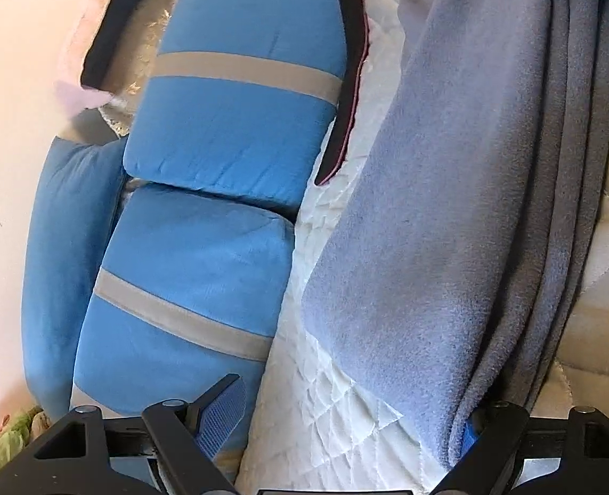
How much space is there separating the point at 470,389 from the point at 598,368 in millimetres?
43

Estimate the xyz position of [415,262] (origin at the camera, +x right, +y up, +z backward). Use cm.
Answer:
(4.0, -0.5, -14.1)

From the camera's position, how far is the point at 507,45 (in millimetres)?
126

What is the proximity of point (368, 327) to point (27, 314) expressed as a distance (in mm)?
847

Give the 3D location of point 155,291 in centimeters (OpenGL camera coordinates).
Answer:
(-22.4, -6.1, -56.6)

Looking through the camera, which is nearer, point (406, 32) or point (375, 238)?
point (375, 238)

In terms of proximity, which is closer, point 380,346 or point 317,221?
point 380,346

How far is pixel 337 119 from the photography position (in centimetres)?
49.9

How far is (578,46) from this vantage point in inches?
4.12

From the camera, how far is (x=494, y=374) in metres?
0.109

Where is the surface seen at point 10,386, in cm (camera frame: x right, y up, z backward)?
(-86.3, -36.5, -86.0)

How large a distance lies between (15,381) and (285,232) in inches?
37.19

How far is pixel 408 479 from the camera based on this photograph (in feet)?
0.548

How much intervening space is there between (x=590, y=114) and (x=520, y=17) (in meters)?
0.049

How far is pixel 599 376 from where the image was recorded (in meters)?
0.091

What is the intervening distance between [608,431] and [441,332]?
2.46 inches

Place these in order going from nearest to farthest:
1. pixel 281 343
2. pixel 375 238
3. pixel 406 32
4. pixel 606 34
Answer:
1. pixel 606 34
2. pixel 375 238
3. pixel 406 32
4. pixel 281 343

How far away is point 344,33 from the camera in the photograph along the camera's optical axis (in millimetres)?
533

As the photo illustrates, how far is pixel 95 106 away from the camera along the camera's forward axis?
0.675m

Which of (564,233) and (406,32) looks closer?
(564,233)

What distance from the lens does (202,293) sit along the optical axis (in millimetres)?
555

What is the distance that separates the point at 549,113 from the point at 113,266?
62.8cm

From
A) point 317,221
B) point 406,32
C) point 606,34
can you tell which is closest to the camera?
point 606,34
